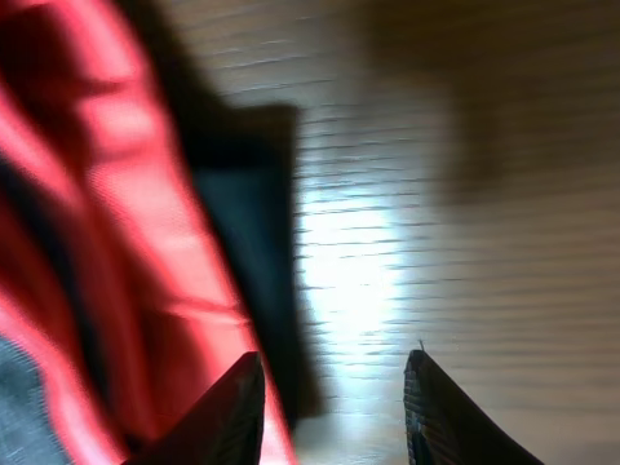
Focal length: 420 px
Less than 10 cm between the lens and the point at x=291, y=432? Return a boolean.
false

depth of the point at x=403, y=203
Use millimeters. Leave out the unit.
116

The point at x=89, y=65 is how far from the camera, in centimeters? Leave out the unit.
10.6

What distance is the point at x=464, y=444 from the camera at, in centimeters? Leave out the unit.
6.2

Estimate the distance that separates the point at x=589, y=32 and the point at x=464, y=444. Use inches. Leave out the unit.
3.5

